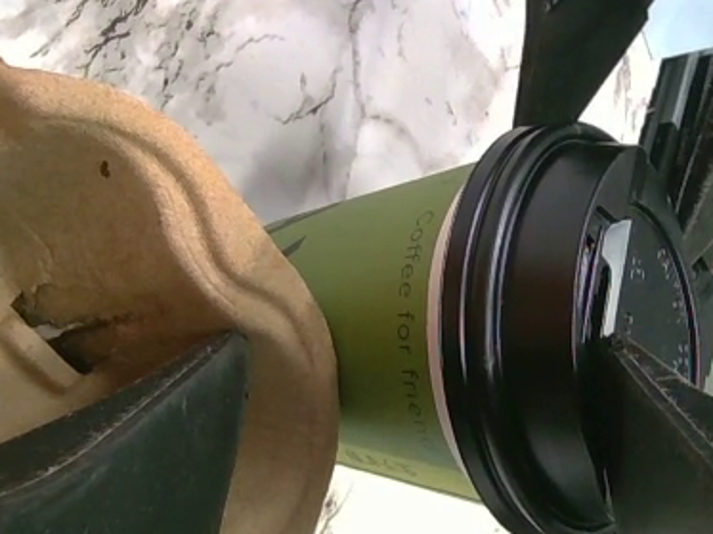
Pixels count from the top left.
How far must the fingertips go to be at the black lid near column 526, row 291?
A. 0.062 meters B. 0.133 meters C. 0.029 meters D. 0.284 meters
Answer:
C. 0.029 meters
